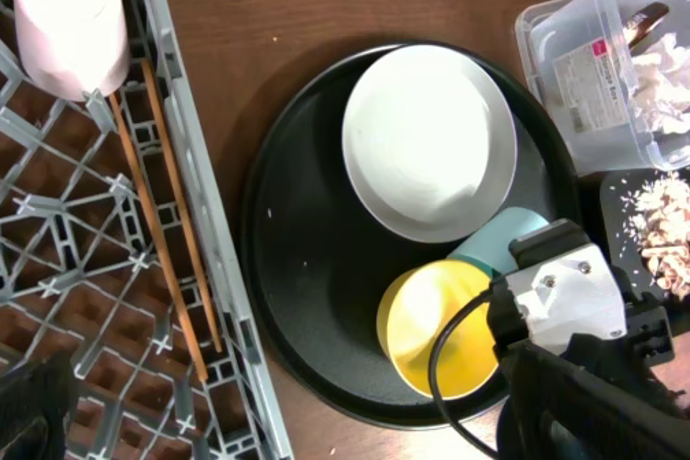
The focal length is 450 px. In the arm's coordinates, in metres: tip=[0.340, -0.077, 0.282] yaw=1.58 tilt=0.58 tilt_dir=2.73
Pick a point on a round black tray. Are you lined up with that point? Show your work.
Round black tray: at (325, 259)
Where the gripper would land: (207, 278)
Error right in the image ≈ 0.107 m
Error up in the image ≈ 0.014 m
Image right, in the arm's axes = (cos(yaw), sin(yaw)) = (cos(1.58), sin(1.58)) = (-0.009, 1.000)
Image up, in the arm's axes = (-sin(yaw), cos(yaw)) = (-1.000, -0.009)
Move = error right * image right + error up * image up = 0.107 * (-0.009, 1.000) + 0.014 * (-1.000, -0.009) = (-0.015, 0.107) m
Goal = tip + move = (0.340, -0.077) + (-0.015, 0.107) = (0.325, 0.030) m
Length of the move = sqrt((-0.015)^2 + 0.107^2) = 0.108 m
Lined up (within 0.02 m)? 0.108 >= 0.02, so no
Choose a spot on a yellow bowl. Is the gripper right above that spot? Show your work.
Yellow bowl: at (427, 295)
Where the gripper would land: (207, 278)
Error right in the image ≈ 0.192 m
Error up in the image ≈ -0.016 m
Image right, in the arm's axes = (cos(yaw), sin(yaw)) = (cos(1.58), sin(1.58)) = (-0.009, 1.000)
Image up, in the arm's axes = (-sin(yaw), cos(yaw)) = (-1.000, -0.009)
Move = error right * image right + error up * image up = 0.192 * (-0.009, 1.000) + (-0.016) * (-1.000, -0.009) = (0.014, 0.192) m
Goal = tip + move = (0.340, -0.077) + (0.014, 0.192) = (0.354, 0.115) m
Length of the move = sqrt(0.014^2 + 0.192^2) = 0.193 m
Lined up (within 0.02 m)? 0.193 >= 0.02, so no
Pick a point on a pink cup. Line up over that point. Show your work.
Pink cup: at (71, 34)
Where the gripper would land: (207, 278)
Error right in the image ≈ -0.088 m
Error up in the image ≈ 0.150 m
Image right, in the arm's axes = (cos(yaw), sin(yaw)) = (cos(1.58), sin(1.58)) = (-0.009, 1.000)
Image up, in the arm's axes = (-sin(yaw), cos(yaw)) = (-1.000, -0.009)
Move = error right * image right + error up * image up = -0.088 * (-0.009, 1.000) + 0.150 * (-1.000, -0.009) = (-0.149, -0.089) m
Goal = tip + move = (0.340, -0.077) + (-0.149, -0.089) = (0.191, -0.166) m
Length of the move = sqrt((-0.149)^2 + (-0.089)^2) = 0.174 m
Lined up to begin with (within 0.02 m)? 0.174 >= 0.02, so no
